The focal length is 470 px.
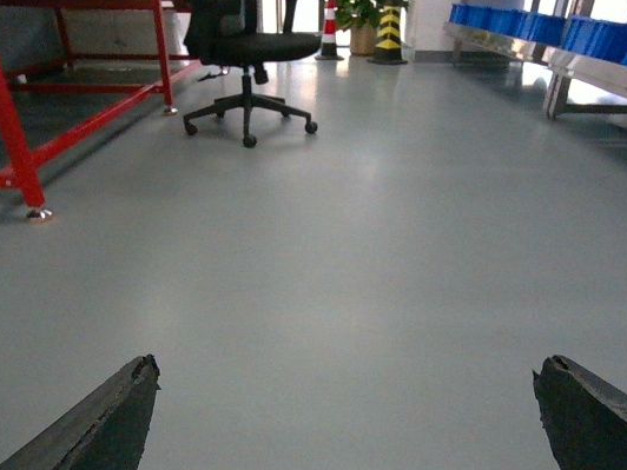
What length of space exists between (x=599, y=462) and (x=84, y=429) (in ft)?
0.285

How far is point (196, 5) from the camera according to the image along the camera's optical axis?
6.837ft

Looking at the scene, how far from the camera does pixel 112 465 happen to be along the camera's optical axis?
79 mm

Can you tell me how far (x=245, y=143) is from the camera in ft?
7.155

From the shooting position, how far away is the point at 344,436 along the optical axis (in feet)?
2.564

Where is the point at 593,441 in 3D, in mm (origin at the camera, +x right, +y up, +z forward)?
(49, -36, 81)

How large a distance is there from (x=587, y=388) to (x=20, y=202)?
73.71 inches

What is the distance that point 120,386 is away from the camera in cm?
8.4

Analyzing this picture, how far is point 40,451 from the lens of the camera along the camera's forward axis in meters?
0.068

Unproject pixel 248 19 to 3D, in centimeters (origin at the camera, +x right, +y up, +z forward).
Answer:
(-33.2, 109.2, 244.4)

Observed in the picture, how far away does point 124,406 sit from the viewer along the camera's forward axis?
0.082m

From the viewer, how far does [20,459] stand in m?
0.067

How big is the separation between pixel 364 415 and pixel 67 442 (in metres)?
0.815

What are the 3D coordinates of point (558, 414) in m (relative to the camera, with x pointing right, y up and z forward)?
(0.048, -0.035, 0.091)

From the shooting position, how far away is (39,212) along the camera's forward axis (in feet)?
4.878
